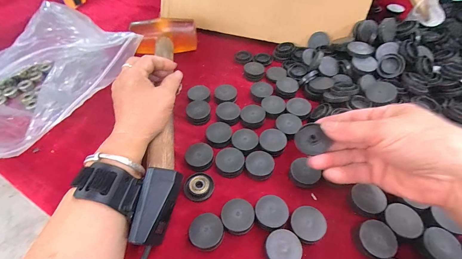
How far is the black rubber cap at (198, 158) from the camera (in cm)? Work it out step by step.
Endpoints: (198, 142), (198, 171)
True size ~ 3.4 cm
Apparent size = 171 - 142 = 29 px
Focal length ~ 240 px
Depth = focal length * true size / apparent size = 240 * 3.4 / 29 = 28.1 cm
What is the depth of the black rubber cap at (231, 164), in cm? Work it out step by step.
Endpoints: (230, 147), (230, 177)
True size ~ 3.6 cm
Apparent size = 177 - 147 = 30 px
Depth = focal length * true size / apparent size = 240 * 3.6 / 30 = 28.8 cm
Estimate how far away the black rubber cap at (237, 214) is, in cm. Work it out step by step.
Endpoints: (237, 198), (237, 235)
True size ~ 3.7 cm
Apparent size = 235 - 198 = 37 px
Depth = focal length * true size / apparent size = 240 * 3.7 / 37 = 24.0 cm
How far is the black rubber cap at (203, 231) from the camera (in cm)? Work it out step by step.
Endpoints: (206, 212), (206, 251)
True size ~ 3.8 cm
Apparent size = 251 - 212 = 39 px
Depth = focal length * true size / apparent size = 240 * 3.8 / 39 = 23.4 cm
